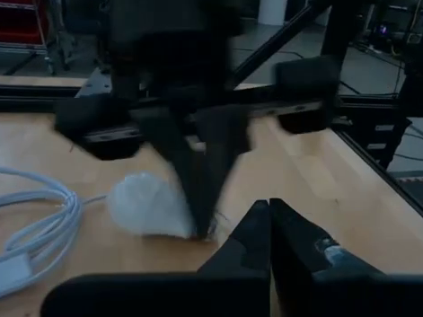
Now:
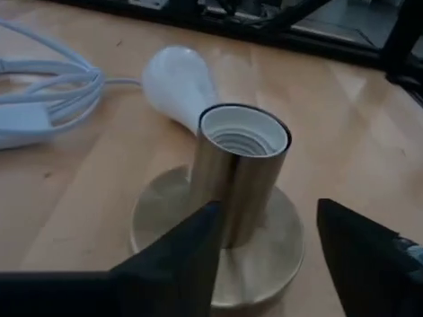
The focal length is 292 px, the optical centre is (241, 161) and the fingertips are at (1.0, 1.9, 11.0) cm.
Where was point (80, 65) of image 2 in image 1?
[58, 191]
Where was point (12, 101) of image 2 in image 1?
out of view
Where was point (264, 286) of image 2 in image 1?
out of view
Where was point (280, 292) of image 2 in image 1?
out of view
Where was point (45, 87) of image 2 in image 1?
[25, 235]
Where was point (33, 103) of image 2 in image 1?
[14, 258]
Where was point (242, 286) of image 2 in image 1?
out of view
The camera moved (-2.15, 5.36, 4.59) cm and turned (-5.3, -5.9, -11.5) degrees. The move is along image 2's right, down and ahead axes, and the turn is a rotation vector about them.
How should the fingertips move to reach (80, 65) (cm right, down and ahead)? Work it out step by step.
In image 1: (58, 191)
Lens distortion: small
With the camera's turn undone = (58, 191) rotated by (5.3, 5.9, 11.5) degrees = (98, 131)
Parallax in y = 131 - 65 = 66 px
Pixels from centre = 131 - 161 = -30 px
Depth = (focal length × move down - pixels from centre × move ahead) / parallax = (292 × 5.36 - (-30) × 4.59) / 66 = (1565.12 - (-137.7)) / 66 = 1702.82 / 66 = 25.8 cm
Right of the camera ≈ -14.4 cm
Down from the camera ≈ -8.7 cm
Offset = (right, down, depth) - fingertips = (-14.4, -8.7, 25.8) - (1.0, 1.9, 11.0) = (-15.4, -10.6, 14.8) cm
Between the fingers? no
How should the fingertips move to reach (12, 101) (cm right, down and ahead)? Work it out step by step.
In image 1: out of view, so can't triangulate
Estimated depth ≈ 20.3 cm
Right of the camera ≈ -16.2 cm
Down from the camera ≈ -4.2 cm
Offset = (right, down, depth) - fingertips = (-16.2, -4.2, 20.3) - (1.0, 1.9, 11.0) = (-17.2, -6.1, 9.3) cm
Between the fingers? no
